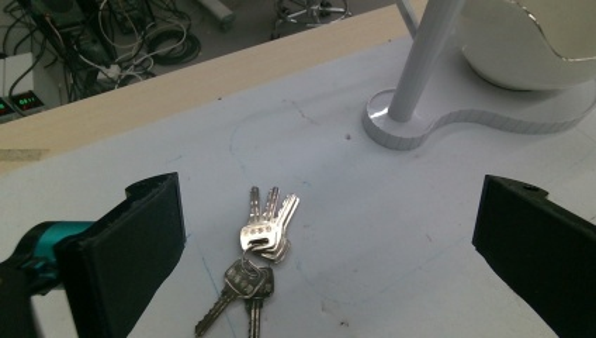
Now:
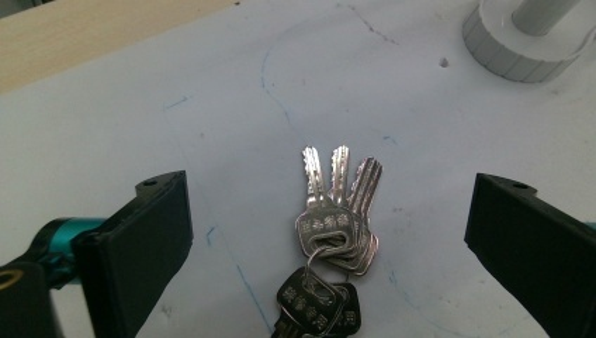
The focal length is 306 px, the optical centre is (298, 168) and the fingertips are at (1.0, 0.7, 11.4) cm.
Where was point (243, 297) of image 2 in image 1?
[204, 276]
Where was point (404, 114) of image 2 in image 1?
[317, 168]
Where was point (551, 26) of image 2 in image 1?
[409, 116]
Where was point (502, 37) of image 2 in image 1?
[379, 122]
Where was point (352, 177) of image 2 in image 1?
[279, 205]
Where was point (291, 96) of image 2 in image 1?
[247, 156]
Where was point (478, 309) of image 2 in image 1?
[351, 287]
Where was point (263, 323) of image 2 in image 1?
[214, 291]
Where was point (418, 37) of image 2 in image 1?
[333, 121]
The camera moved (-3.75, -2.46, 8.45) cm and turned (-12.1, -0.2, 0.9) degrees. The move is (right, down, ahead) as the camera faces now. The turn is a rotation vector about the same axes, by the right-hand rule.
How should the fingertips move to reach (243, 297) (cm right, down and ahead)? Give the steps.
In image 1: (204, 276)
Lens distortion: small
With the camera's turn undone = (204, 276) rotated by (12.1, 0.2, -0.9) degrees = (211, 209)
Shift in y = 209 - 297 = -88 px
Pixels from centre = 209 - 168 = 41 px
Depth = (focal length · move down - pixels from centre · move ahead) / shift = (306 · (-2.46) - 41 · 8.45) / (-88) = (-752.76 - 346.45) / (-88) = -1099.21 / (-88) = 12.5 cm
Right of the camera = (x - centre x) · depth / focal length = (243 - 298) · 12.5 / 306 = -2.2 cm
Down from the camera = (y - centre y) · depth / focal length = (297 - 168) · 12.5 / 306 = 5.3 cm
Offset = (right, down, depth) - fingertips = (-2.2, 5.3, 12.5) - (1.0, 0.7, 11.4) = (-3.2, 4.6, 1.1) cm
Is that point where the fingertips would close? no
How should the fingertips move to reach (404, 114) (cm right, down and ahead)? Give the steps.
In image 1: (317, 168)
Lens distortion: small
With the camera's turn undone = (317, 168) rotated by (12.1, 0.2, -0.9) degrees = (318, 102)
Shift in x = 318 - 404 = -86 px
Pixels from centre = 318 - 298 = 20 px
Depth = (focal length · move right - pixels from centre · move ahead) / shift = (306 · (-3.75) - 20 · 8.45) / (-86) = (-1147.5 - 169) / (-86) = -1316.5 / (-86) = 15.3 cm
Right of the camera = (x - centre x) · depth / focal length = (404 - 298) · 15.3 / 306 = 5.3 cm
Down from the camera = (y - centre y) · depth / focal length = (114 - 168) · 15.3 / 306 = -2.7 cm
Offset = (right, down, depth) - fingertips = (5.3, -2.7, 15.3) - (1.0, 0.7, 11.4) = (4.3, -3.4, 3.9) cm
Is that point where the fingertips would close? no
